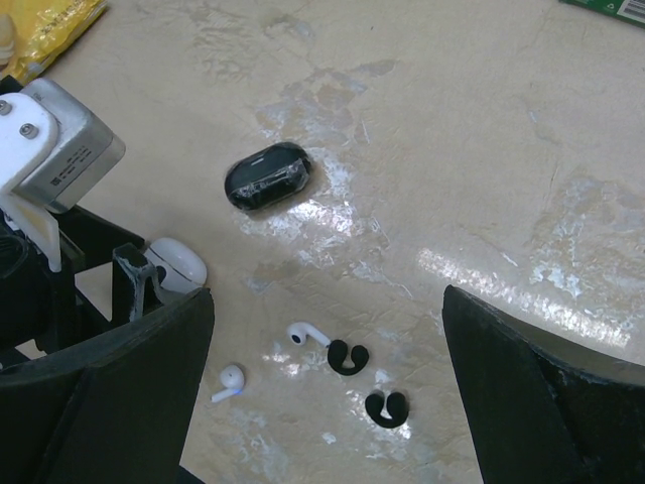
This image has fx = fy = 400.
For the fingers to line up with the yellow chip bag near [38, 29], the hand should shift 276 millimeters left.
Relative to the jaws, the side-to-side position of the white earbud near [232, 377] is 67 millimeters left.
Seen from the camera, the yellow chip bag lies at a depth of 373 millimeters.
The white earbud near [232, 377] is at a depth of 273 millimeters.
